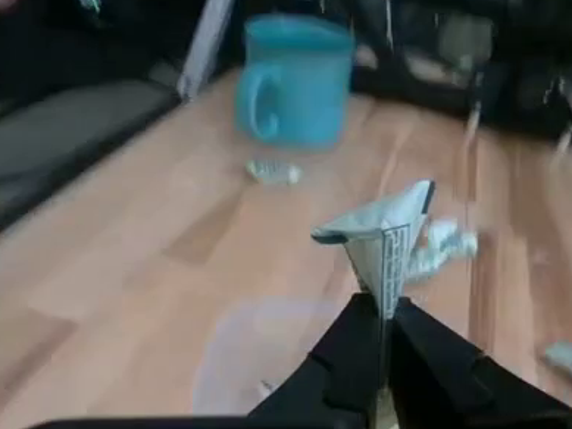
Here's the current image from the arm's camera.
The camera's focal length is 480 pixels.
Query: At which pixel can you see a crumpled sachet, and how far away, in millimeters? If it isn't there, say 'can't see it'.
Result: column 381, row 284, 96 millimetres
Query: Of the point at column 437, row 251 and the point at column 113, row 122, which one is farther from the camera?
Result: the point at column 113, row 122
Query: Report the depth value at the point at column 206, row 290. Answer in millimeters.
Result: 315 millimetres
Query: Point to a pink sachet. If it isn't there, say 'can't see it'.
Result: can't see it
